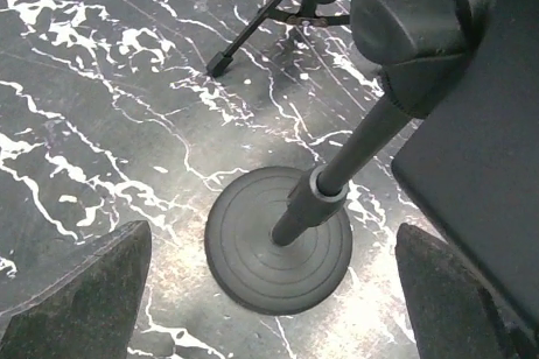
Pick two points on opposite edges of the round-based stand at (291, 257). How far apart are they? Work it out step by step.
True span: about 10.7 cm
Edge pixels: (221, 195), (331, 292)
Span in the image = sqrt((331 - 221)^2 + (292 - 195)^2) = 147 px
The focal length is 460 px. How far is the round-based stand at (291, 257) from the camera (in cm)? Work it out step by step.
Distance = focal length * true span / span in the image = 460 * 10.7 / 147 = 33.5 cm
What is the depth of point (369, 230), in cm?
35.9
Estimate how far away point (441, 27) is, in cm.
10.3
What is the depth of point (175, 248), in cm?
33.3
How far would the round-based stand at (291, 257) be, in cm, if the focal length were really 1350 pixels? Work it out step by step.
Distance = focal length * true span / span in the image = 1350 * 10.7 / 147 = 98.3 cm
